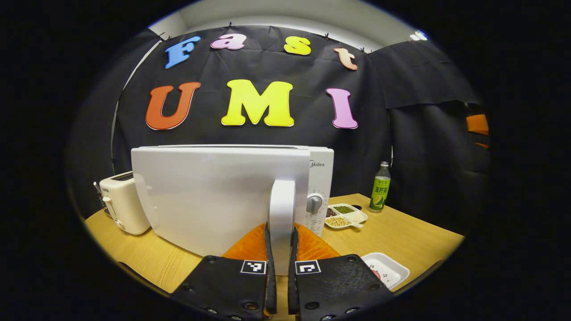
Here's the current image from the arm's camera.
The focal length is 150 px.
As far as I can tell, the stiff door handle near (x=282, y=222) is one hundred four millimetres from the camera.
Comparing the spot at pixel (x=181, y=132) with the spot at pixel (x=282, y=256), the nearer to the camera is the spot at pixel (x=282, y=256).
The spot at pixel (x=271, y=143) has a depth from the camera of six hundred seventeen millimetres.
The spot at pixel (x=315, y=97) is at a depth of six hundred forty-seven millimetres.
